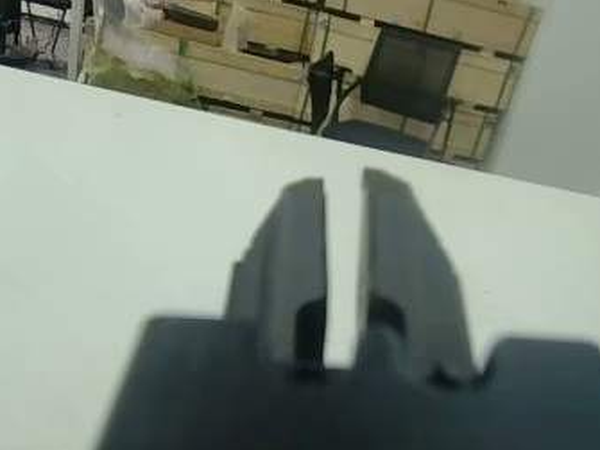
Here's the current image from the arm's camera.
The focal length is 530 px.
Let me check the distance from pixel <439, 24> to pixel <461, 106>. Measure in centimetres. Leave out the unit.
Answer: 38
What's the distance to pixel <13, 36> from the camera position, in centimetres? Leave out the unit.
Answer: 314
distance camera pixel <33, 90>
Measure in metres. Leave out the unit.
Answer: 0.59
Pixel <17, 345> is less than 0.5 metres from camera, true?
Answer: yes
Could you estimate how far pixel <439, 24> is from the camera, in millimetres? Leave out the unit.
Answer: 2288
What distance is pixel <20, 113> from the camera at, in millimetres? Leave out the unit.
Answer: 499
